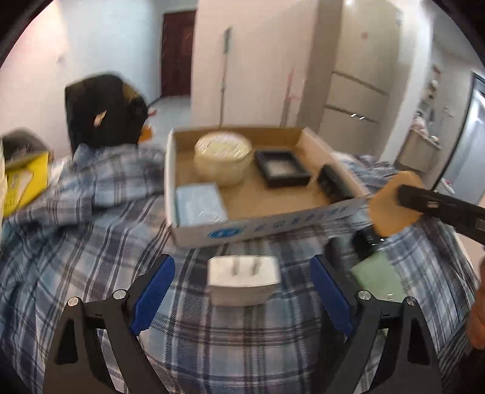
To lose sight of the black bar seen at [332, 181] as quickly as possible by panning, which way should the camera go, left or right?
left
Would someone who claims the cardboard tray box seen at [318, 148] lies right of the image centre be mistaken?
no
